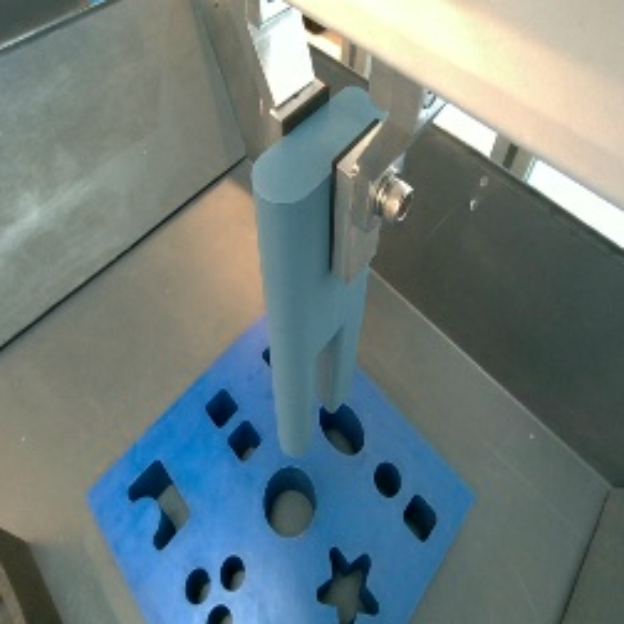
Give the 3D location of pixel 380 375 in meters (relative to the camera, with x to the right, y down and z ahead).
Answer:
(0.074, 0.052, 0.425)

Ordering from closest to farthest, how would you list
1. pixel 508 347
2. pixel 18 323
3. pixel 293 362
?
pixel 293 362 → pixel 508 347 → pixel 18 323

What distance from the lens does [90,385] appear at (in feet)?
1.342

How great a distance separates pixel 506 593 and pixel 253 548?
0.221 meters

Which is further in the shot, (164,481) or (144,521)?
(164,481)

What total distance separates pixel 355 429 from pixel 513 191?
0.720ft

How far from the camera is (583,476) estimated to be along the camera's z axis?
15.05 inches

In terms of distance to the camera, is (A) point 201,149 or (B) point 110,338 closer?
(B) point 110,338

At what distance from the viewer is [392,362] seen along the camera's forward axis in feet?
1.419

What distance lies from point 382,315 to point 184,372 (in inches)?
9.13

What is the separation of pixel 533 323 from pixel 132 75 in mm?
485

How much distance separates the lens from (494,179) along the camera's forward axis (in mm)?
363

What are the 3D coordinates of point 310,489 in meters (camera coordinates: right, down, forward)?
(-0.001, 0.114, 0.330)

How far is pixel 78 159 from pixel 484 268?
45.5 centimetres

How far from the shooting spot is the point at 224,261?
493 mm

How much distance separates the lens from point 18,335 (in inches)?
17.10

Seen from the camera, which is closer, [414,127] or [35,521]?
[414,127]

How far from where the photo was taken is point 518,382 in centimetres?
41.0

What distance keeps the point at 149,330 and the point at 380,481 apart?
0.932 ft

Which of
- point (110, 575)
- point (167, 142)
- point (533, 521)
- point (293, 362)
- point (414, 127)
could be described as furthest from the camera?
point (167, 142)

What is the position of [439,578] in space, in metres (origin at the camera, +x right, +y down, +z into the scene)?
(0.112, 0.175, 0.338)

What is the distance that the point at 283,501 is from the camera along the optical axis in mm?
358

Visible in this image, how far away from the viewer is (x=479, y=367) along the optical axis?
1.423 ft
